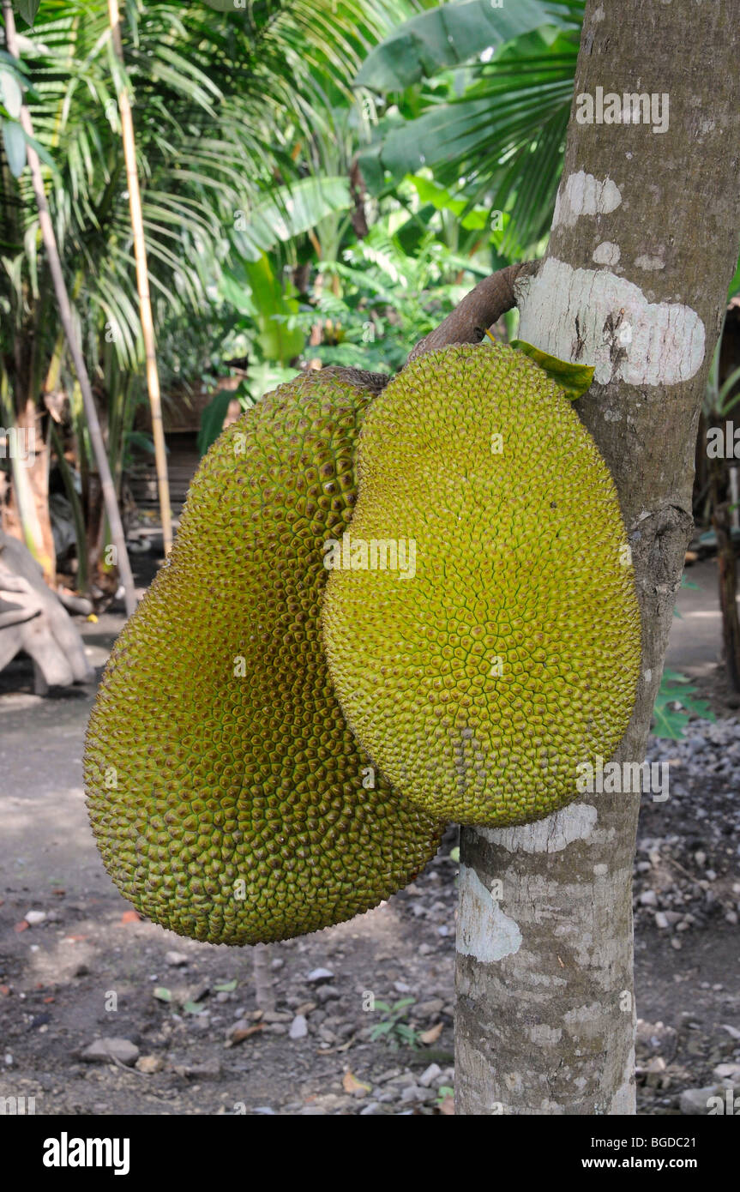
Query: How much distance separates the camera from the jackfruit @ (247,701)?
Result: 110.2 centimeters
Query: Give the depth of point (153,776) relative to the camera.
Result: 109.2 centimeters
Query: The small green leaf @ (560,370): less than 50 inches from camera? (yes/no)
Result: Yes
